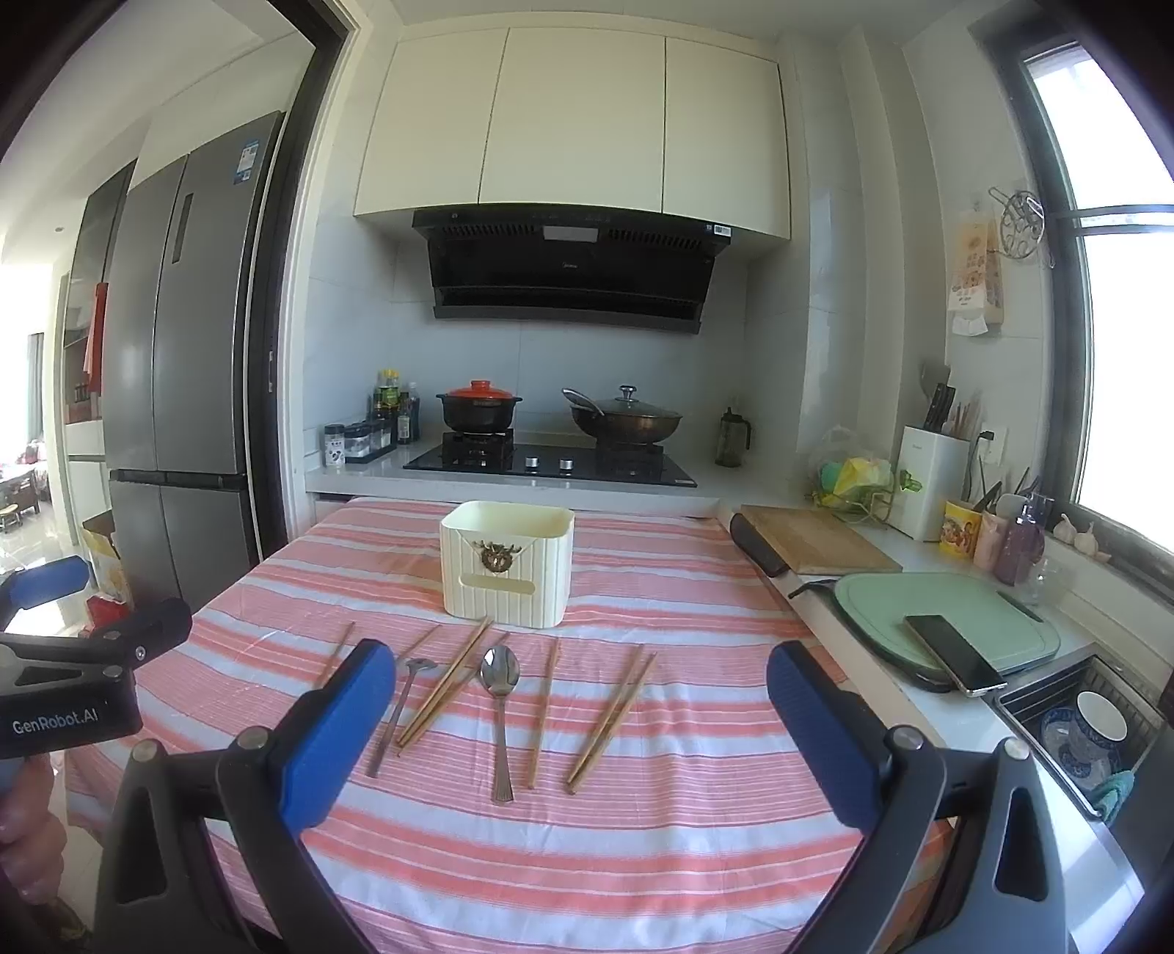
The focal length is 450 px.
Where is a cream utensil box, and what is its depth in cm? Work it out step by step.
Pixel: (503, 555)
Endpoints: (442, 560), (570, 568)
Span in pixels = √((570 - 442)² + (568 - 560)²) = 128 px
Real span ≈ 16.2 cm
Depth = focal length · real span / span in pixels = 450 · 16.2 / 128 = 57.0 cm
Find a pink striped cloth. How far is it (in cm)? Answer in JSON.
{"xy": [698, 836], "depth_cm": 27.0}
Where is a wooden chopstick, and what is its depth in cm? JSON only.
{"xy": [593, 756], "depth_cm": 35.7}
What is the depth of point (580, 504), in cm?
102.5
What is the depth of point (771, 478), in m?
1.21
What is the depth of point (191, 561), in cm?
101.4
